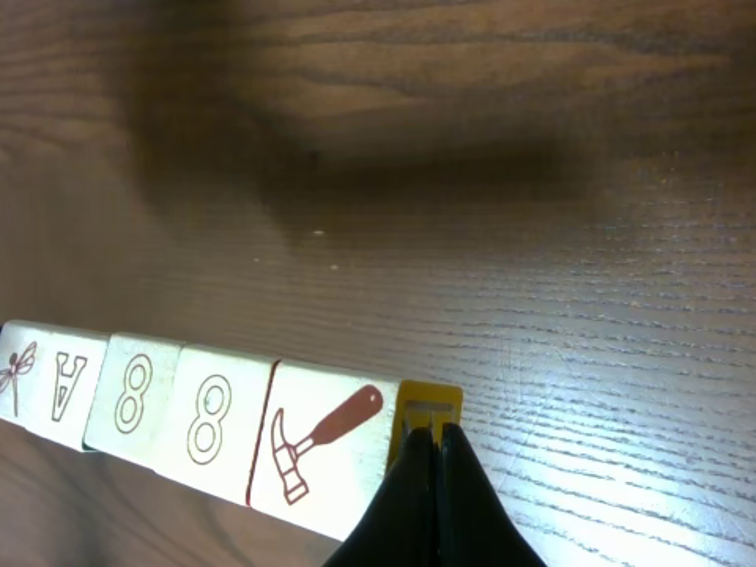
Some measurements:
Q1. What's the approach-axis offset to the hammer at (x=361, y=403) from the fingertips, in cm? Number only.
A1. 0.8

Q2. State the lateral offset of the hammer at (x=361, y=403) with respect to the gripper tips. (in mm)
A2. 12 to the left

